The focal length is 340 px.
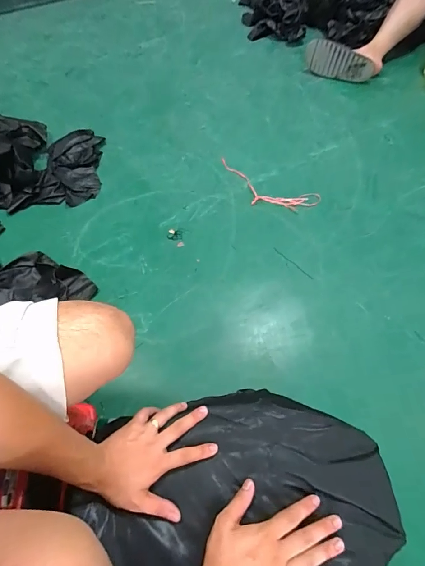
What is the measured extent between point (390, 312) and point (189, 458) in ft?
2.167

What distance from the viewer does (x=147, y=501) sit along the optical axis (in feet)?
1.534

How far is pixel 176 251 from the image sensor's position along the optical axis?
1014 mm

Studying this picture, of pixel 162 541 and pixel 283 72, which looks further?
pixel 283 72

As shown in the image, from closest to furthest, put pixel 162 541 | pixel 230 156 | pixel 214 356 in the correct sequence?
1. pixel 162 541
2. pixel 214 356
3. pixel 230 156

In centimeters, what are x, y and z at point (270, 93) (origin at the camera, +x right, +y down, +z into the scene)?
(22.8, -75.6, 138.2)

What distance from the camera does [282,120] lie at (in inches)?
51.36

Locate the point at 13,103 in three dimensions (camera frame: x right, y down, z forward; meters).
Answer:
(-0.847, -0.765, 1.446)

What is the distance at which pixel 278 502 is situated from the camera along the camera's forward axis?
473 mm

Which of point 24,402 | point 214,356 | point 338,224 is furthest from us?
point 338,224

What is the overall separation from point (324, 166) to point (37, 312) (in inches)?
40.39

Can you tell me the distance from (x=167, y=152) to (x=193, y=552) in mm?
1159

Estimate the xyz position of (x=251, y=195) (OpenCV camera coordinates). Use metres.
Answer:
(0.126, -0.283, 1.118)

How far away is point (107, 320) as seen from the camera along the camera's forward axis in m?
0.453

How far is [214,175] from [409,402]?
34.25 inches

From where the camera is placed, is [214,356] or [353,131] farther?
[353,131]

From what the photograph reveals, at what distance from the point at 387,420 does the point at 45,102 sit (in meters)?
1.660

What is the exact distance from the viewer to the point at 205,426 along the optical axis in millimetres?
534

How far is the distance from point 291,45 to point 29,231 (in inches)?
55.03

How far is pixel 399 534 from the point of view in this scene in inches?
18.16

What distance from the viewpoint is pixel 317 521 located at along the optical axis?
1.484 feet

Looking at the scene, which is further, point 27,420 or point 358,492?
point 358,492

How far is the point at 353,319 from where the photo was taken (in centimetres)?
89.4
